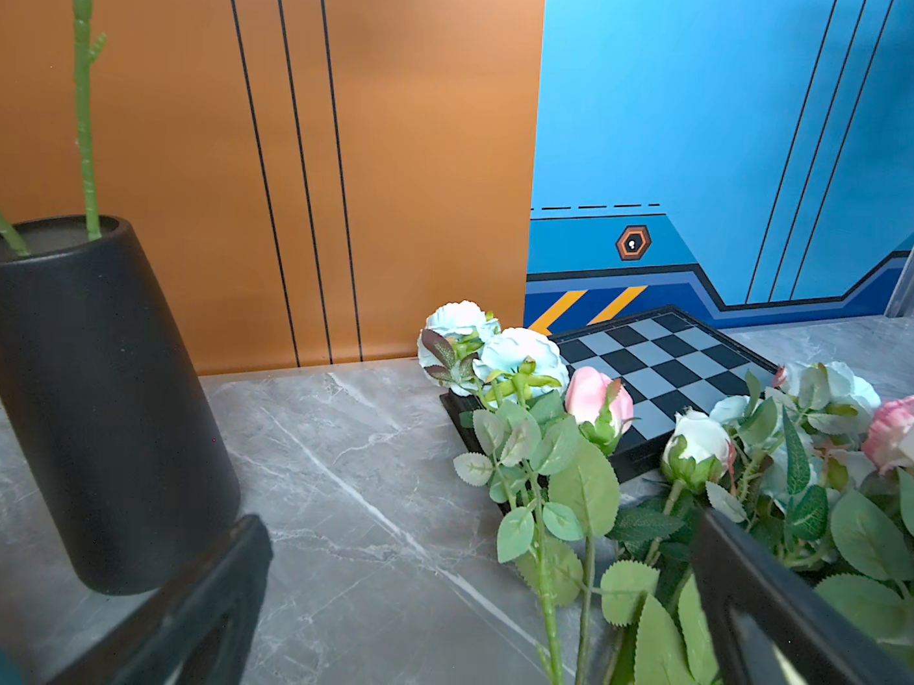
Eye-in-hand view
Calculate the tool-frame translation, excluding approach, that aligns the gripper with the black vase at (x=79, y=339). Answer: 20.2 cm to the left, 3.2 cm down.
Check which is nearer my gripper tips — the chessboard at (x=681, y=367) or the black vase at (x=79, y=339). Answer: The black vase.
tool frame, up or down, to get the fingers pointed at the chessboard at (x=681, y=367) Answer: Down.
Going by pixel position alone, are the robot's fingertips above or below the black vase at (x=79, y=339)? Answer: Below.
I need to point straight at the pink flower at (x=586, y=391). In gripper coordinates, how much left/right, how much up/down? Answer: 7.7 cm to the right, 12.8 cm down.
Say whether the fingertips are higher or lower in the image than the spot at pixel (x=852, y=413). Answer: Lower.
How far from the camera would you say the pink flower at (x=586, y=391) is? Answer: 33.3 cm.
